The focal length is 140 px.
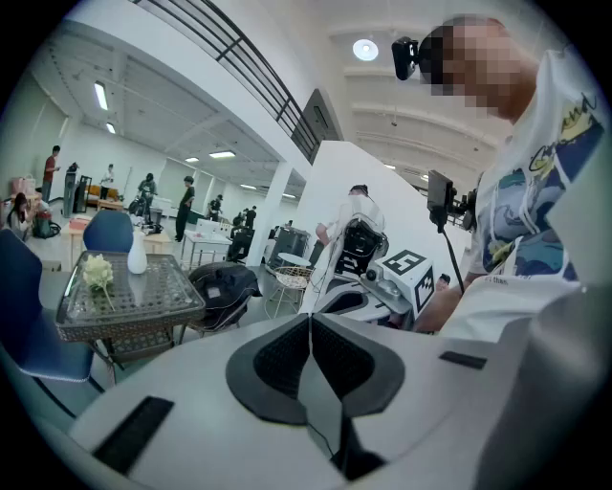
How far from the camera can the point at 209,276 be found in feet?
3.178

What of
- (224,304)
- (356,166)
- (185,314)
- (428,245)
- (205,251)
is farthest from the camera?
(356,166)

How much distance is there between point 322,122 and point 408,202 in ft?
16.288

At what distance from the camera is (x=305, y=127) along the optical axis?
315.1cm

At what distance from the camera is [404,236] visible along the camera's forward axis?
2968 mm

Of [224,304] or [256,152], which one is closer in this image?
[224,304]

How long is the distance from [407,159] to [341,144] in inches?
180.19

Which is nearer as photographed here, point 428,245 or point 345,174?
point 428,245

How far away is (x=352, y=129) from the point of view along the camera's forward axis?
488.5 cm

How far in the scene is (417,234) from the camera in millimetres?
2860

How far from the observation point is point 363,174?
325.0cm

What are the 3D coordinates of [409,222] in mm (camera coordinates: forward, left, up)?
(2921, -2359, 490)

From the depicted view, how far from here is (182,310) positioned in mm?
456

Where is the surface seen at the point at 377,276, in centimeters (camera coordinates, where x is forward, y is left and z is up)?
(20.1, -10.4, -4.8)

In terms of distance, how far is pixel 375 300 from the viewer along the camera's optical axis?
179 mm

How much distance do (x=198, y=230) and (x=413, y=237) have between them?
14.012 ft

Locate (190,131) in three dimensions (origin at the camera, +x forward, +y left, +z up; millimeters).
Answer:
(2355, 2774, 2674)

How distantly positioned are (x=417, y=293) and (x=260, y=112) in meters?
2.888

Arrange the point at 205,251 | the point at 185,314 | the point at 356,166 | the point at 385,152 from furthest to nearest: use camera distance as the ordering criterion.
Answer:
the point at 385,152 → the point at 356,166 → the point at 205,251 → the point at 185,314

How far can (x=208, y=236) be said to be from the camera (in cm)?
212.6

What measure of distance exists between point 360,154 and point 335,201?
1443mm

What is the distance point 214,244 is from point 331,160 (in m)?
3.410

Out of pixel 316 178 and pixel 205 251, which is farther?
pixel 316 178
